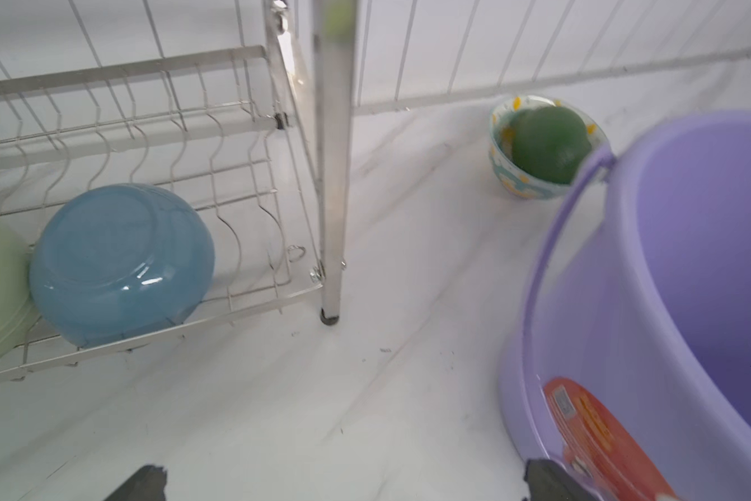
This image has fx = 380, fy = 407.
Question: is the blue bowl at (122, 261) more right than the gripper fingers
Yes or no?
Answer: no

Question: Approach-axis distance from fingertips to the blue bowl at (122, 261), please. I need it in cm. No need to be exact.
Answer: 13 cm

